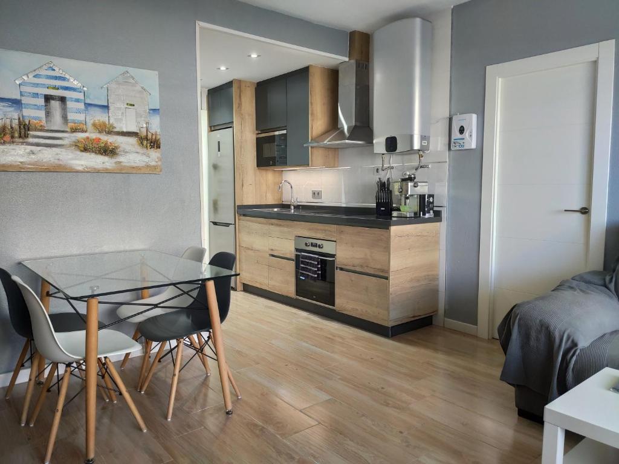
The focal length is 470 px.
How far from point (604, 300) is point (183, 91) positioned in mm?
2972

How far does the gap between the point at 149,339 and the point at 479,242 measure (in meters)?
2.52

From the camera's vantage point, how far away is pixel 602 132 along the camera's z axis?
9.60 ft

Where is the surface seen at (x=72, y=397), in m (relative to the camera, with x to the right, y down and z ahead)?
(-1.26, 0.88, 2.50)

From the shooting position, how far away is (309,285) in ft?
14.2

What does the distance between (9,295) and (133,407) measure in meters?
0.82

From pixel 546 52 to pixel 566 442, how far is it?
2450 mm

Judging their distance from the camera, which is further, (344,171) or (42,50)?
(344,171)

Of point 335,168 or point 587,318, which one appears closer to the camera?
point 587,318

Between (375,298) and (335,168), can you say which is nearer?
(375,298)

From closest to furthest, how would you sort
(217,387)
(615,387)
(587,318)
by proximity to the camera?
(615,387)
(587,318)
(217,387)

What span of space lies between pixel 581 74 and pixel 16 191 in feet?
11.8

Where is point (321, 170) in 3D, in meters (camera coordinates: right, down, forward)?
(0.13, -0.67, 5.10)

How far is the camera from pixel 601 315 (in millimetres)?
2301

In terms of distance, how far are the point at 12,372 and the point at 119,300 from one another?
74cm

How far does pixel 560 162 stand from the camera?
3182 millimetres

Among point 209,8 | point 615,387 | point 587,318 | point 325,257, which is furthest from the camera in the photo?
point 325,257

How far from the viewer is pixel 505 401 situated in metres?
2.59

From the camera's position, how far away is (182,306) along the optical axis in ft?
9.61

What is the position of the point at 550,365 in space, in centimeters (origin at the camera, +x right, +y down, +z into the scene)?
(113, 62, 221)

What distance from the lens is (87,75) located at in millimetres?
3004

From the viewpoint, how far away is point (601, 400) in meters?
1.68

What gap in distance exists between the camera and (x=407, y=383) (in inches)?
111
